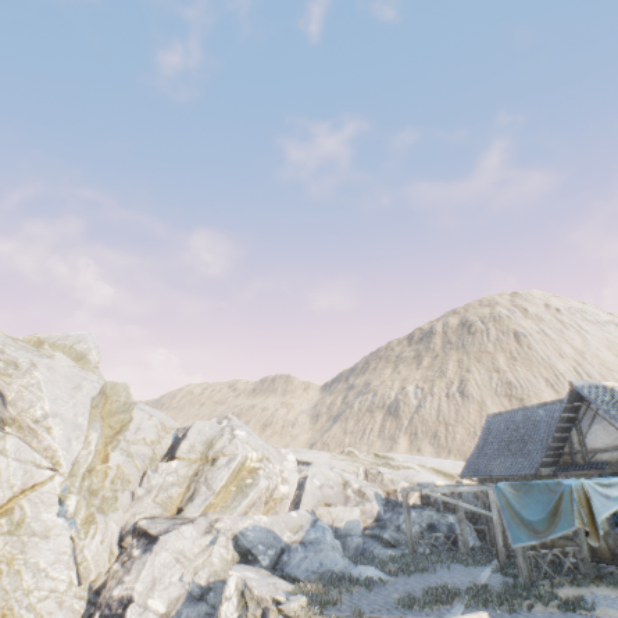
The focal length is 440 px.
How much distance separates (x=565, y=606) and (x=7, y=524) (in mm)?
18284

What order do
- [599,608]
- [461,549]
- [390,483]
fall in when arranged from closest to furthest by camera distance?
[599,608], [461,549], [390,483]

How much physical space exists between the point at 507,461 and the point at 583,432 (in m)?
4.26

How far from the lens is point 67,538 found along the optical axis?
17.3 metres

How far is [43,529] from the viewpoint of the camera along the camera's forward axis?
16894 millimetres

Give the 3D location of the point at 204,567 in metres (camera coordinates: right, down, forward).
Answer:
(-4.07, 10.13, 17.43)

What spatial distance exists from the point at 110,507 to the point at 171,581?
4927mm

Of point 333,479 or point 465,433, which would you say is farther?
point 465,433

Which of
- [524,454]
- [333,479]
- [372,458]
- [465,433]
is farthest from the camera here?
[465,433]

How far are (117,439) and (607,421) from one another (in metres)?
22.0

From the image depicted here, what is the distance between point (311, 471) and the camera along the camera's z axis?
2607cm

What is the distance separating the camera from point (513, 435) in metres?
21.2

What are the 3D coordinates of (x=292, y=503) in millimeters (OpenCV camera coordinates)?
(-885, 10342, 23609)

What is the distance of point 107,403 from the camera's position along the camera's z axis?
25.6m

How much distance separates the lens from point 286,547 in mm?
18560

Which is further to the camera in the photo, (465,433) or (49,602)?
(465,433)

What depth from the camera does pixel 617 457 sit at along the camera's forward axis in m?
15.4

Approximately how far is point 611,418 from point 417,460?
25816 millimetres

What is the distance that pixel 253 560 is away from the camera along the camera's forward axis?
17.8m

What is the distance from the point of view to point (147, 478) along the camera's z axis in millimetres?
21992

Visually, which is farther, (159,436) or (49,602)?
(159,436)

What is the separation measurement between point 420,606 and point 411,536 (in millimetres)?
8509

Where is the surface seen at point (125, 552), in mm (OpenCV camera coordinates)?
(-7498, 9969, 18221)
